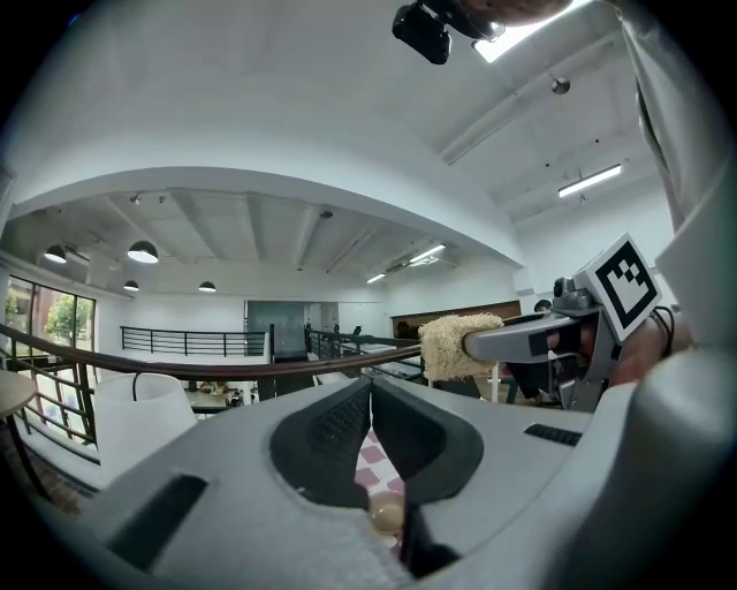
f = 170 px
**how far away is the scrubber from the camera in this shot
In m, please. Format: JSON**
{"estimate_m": 0.16}

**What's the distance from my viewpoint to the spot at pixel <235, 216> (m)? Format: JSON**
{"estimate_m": 3.20}

